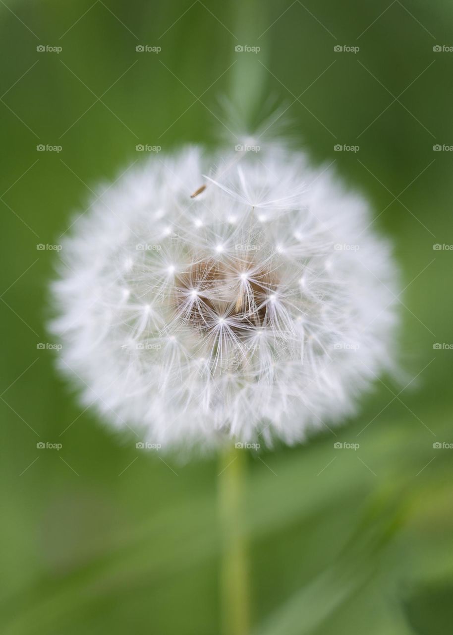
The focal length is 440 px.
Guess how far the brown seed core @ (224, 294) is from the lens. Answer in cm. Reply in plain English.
From where the picture was taken, the brown seed core @ (224, 294) is about 5.5 centimetres away.
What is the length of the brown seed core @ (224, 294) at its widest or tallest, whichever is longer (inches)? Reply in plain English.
The real-world length of the brown seed core @ (224, 294) comes to approximately 0.5 inches.
